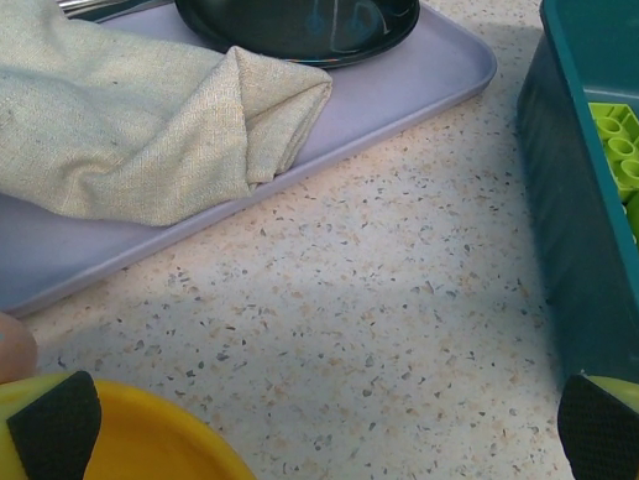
**Question:** Work out how far the grey tray near (419, 77) is from the black dish near (297, 3).
**Answer:** 3.9 inches

**Question:** Work out how far the spot at pixel (308, 281) is from the folded cloth near (111, 114).
**Answer:** 4.5 inches

**Question:** Work out how far the spot at pixel (122, 40) is from the spot at pixel (38, 83).
**Answer:** 2.6 inches

**Question:** Work out how far the spot at pixel (518, 139) is from the spot at pixel (114, 359).
**Answer:** 8.8 inches

**Question:** Work out how far the spot at pixel (72, 110) is from the spot at pixel (535, 111).
**Answer:** 8.2 inches

**Question:** Compared with the folded cloth near (111, 114), is the black dish near (297, 3) farther from the camera? (yes/no)
**Answer:** Yes

**Question:** Work out whether the spot at pixel (72, 110) or the spot at pixel (518, 139) is the more distant one.
**Answer:** The spot at pixel (518, 139)

**Question:** Give the depth of the grey tray near (419, 77) relative to the camera.
**Answer:** 11.0 inches

